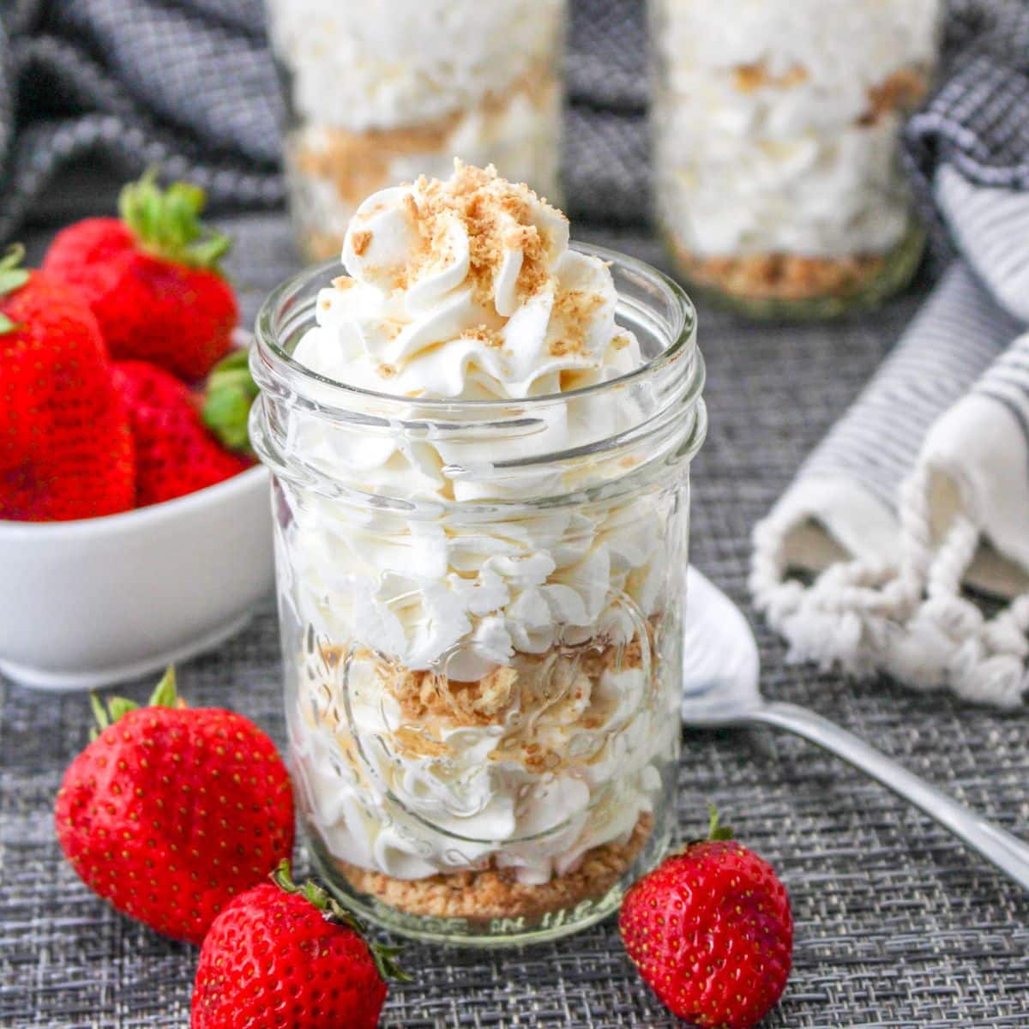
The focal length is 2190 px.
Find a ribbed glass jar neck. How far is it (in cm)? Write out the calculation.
Pixel: (483, 429)
Edge pixels: (251, 429), (701, 405)
Span in the image = sqrt((701 - 251)^2 + (429 - 405)^2) = 451 px
True span: about 7.2 cm
Depth = focal length * true span / span in the image = 2190 * 7.2 / 451 = 35.0 cm
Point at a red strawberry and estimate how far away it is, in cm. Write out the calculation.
Pixel: (175, 811)
Edge pixels: (132, 916), (216, 708)
Span in the image = sqrt((216 - 132)^2 + (916 - 708)^2) = 224 px
True span: about 3.9 cm
Depth = focal length * true span / span in the image = 2190 * 3.9 / 224 = 38.1 cm
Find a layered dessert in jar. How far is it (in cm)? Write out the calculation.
Pixel: (480, 560)
Edge pixels: (468, 171), (493, 936)
Span in the image = sqrt((493 - 468)^2 + (936 - 171)^2) = 765 px
True span: about 12.4 cm
Depth = focal length * true span / span in the image = 2190 * 12.4 / 765 = 35.5 cm
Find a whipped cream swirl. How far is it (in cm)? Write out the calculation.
Pixel: (467, 298)
Edge pixels: (325, 289), (612, 308)
Span in the image = sqrt((612 - 325)^2 + (308 - 289)^2) = 288 px
True span: about 4.6 cm
Depth = focal length * true span / span in the image = 2190 * 4.6 / 288 = 35.0 cm
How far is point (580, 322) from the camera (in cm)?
35.1
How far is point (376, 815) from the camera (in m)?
0.372
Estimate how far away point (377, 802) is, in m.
0.370
